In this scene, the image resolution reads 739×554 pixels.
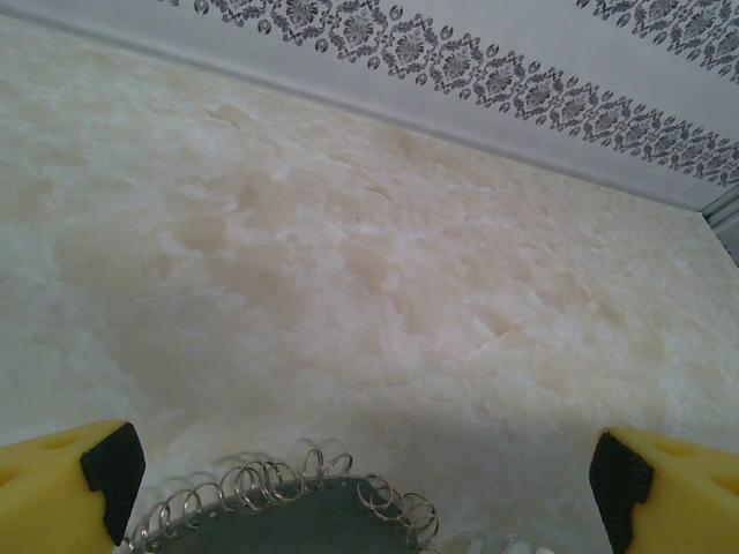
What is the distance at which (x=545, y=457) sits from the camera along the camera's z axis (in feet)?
1.134

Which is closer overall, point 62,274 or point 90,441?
point 90,441

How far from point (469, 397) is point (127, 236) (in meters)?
0.275

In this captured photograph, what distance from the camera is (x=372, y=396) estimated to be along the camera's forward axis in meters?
0.317

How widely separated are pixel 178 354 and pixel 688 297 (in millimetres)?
597

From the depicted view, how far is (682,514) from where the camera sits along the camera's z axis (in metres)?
0.069

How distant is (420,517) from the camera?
0.282 metres

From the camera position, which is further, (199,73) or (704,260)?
(704,260)

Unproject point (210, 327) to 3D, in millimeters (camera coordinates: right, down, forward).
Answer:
(-99, 31, 298)

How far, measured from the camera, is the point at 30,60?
363mm

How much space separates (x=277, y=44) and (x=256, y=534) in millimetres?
440

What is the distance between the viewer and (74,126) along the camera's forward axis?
34.5 cm

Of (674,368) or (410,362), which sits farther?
(674,368)

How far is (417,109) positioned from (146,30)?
30.0cm

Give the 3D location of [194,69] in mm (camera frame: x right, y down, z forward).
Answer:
(-162, -204, 436)

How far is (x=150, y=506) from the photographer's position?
0.232 meters

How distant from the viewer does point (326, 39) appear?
0.465 m

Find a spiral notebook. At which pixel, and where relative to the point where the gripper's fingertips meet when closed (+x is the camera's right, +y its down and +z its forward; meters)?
[295,521], offset (-0.038, 0.101, 0.160)
